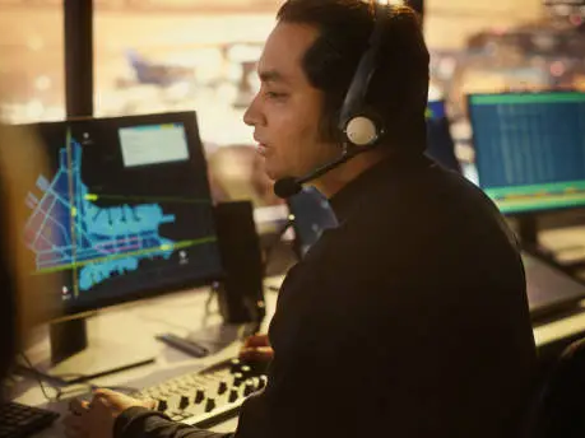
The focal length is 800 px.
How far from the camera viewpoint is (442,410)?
3.60ft

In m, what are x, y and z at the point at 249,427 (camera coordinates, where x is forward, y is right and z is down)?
(1.12, -0.06, 0.29)

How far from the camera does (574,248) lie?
273 cm

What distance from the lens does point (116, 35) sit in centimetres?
337

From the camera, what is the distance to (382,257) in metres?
1.10

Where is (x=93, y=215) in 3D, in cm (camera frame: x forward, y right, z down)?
(165, -41, -1)

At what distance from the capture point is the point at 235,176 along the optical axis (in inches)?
107

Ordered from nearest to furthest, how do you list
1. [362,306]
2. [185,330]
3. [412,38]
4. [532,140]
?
[362,306]
[412,38]
[185,330]
[532,140]

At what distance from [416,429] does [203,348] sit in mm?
769

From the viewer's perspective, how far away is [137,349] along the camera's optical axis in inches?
69.5

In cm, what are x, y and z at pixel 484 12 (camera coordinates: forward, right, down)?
(418, 99, -106)

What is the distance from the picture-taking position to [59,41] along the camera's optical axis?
6.79 feet

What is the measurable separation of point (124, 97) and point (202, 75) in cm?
35

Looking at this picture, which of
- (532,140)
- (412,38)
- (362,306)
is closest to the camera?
(362,306)

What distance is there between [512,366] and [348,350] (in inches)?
10.7

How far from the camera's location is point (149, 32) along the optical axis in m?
3.51

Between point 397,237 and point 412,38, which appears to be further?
point 412,38

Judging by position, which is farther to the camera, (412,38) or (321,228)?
(321,228)

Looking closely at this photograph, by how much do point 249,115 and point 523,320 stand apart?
23.4 inches

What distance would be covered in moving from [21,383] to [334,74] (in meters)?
0.86

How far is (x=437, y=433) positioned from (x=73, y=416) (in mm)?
597

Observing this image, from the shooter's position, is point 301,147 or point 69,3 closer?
point 301,147

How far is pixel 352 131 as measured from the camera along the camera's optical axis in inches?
50.1
